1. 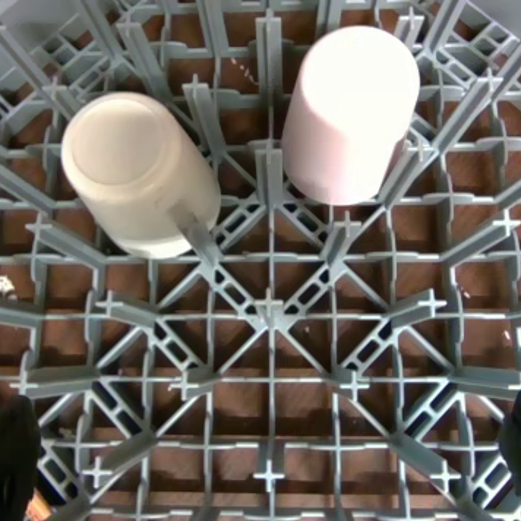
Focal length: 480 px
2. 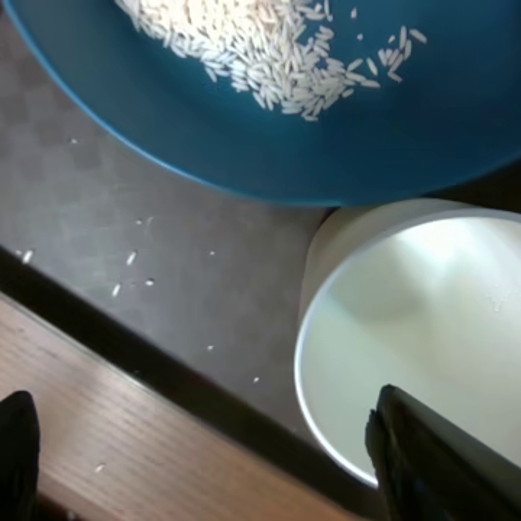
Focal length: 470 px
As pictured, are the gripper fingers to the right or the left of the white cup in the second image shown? left
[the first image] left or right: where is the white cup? left
